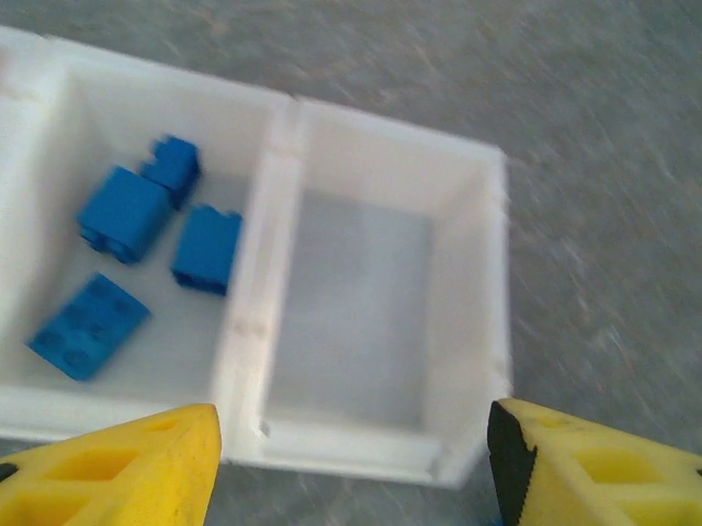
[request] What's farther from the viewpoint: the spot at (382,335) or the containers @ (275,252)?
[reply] The spot at (382,335)
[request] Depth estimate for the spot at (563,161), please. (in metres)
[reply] Approx. 0.360 m
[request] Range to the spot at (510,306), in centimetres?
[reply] Approx. 30.2 cm
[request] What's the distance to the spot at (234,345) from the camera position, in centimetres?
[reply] Approx. 17.7 cm
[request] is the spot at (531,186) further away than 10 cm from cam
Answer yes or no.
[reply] Yes
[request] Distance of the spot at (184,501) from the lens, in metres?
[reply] Approx. 0.078 m
